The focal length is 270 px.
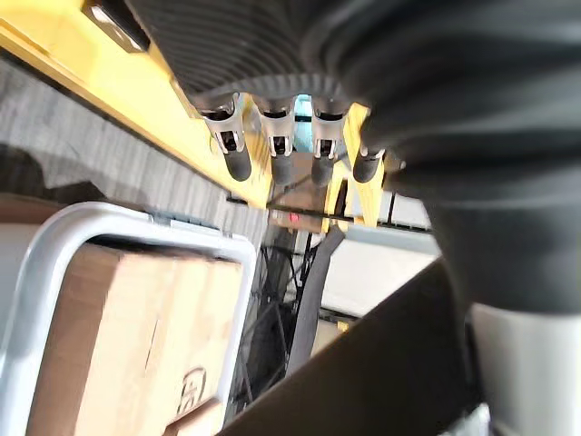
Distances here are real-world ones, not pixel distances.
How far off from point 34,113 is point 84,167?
0.480ft

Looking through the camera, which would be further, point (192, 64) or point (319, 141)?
point (319, 141)

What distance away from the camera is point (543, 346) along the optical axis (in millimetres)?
53

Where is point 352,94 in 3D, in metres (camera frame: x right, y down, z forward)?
(0.012, -0.031, 0.065)

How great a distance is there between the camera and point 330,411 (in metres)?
0.085

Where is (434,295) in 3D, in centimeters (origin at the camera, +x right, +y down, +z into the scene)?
(4.4, 2.3, 9.1)

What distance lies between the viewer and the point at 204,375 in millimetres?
465

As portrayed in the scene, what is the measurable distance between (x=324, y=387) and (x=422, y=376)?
31 mm

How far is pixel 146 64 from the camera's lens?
56.6 cm

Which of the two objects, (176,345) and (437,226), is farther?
(176,345)

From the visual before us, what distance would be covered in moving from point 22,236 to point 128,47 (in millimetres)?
447

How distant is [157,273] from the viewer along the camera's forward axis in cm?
31.7

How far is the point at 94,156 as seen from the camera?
68.8cm

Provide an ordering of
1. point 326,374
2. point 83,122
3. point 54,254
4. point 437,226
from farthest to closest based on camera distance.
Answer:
point 83,122
point 54,254
point 326,374
point 437,226

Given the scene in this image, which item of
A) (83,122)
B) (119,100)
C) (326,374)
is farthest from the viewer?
(83,122)

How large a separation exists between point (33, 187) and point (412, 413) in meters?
0.795

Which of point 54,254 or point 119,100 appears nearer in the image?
point 54,254

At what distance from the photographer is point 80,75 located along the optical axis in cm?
46.1

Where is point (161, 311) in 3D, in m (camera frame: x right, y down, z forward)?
(-0.171, 0.104, 0.335)

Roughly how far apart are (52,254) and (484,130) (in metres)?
0.309

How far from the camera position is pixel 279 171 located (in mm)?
172

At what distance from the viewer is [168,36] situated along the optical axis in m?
0.069

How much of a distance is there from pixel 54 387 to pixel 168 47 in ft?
1.094
